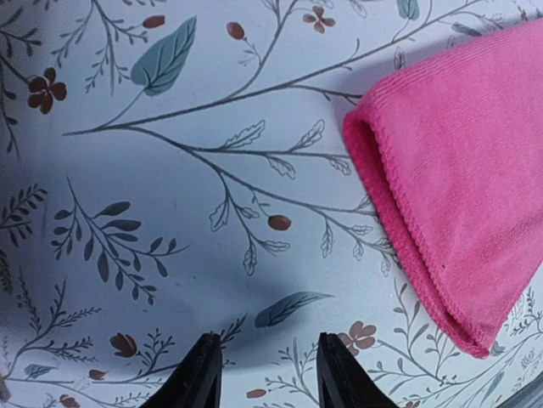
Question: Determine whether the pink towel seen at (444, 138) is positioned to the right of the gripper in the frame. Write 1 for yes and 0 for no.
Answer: 1

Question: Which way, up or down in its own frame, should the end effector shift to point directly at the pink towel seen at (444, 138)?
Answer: up

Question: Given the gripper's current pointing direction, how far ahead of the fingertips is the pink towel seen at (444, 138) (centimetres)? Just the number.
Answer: 4.1

